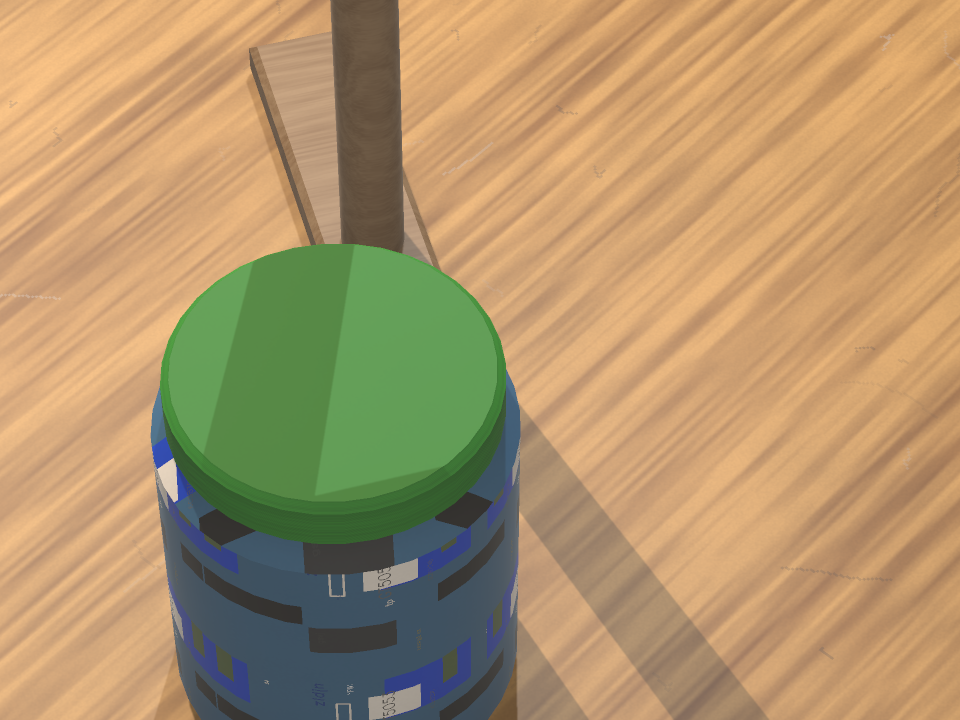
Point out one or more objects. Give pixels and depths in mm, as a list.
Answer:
- jar (339, 492): 768 mm

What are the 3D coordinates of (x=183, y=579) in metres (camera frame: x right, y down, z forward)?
(-0.069, 0.051, 0.814)

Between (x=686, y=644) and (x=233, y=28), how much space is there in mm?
247

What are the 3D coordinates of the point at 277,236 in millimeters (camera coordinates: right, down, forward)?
(-56, -34, 964)

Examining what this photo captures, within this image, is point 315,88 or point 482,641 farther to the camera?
point 315,88

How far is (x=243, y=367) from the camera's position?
790 millimetres

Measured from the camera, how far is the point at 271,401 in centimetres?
78.4

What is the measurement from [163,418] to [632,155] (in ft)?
0.741

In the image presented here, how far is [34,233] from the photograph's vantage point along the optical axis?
3.166ft

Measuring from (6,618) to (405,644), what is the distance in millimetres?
129

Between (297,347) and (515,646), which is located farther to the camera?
(515,646)

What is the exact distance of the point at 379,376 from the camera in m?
0.788

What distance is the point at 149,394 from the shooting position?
930 millimetres

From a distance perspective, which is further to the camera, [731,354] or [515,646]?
[731,354]

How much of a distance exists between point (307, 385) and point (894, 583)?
18.5cm

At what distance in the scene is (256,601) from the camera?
0.793m

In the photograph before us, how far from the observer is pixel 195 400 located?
784 mm

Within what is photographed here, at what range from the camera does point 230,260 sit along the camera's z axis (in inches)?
37.75
